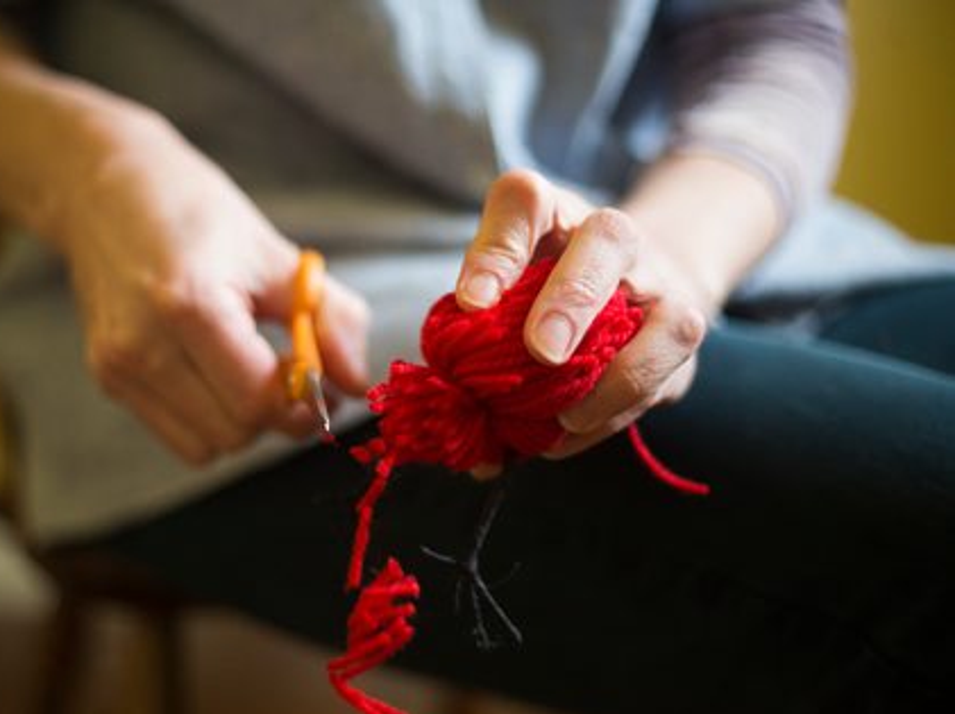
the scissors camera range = 18 inches
